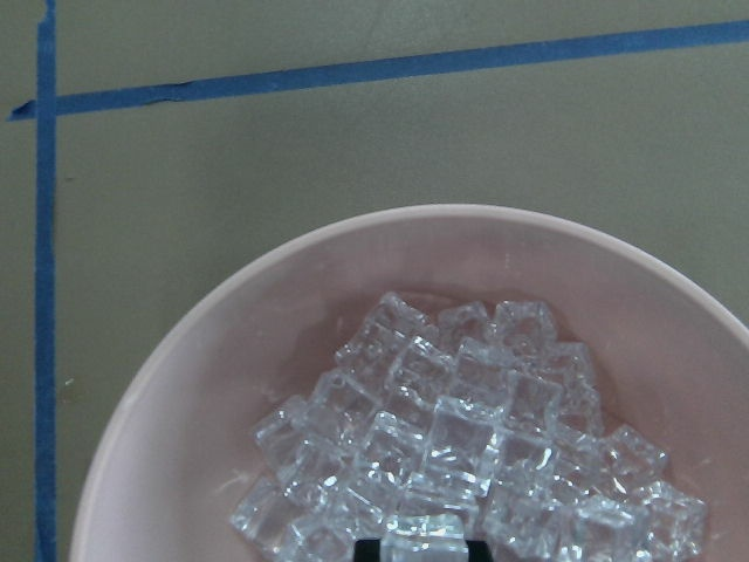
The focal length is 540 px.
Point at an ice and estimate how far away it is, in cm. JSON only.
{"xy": [677, 514], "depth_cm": 18.3}
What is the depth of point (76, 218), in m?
0.259
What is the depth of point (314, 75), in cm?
26.1
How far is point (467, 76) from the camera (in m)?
0.256
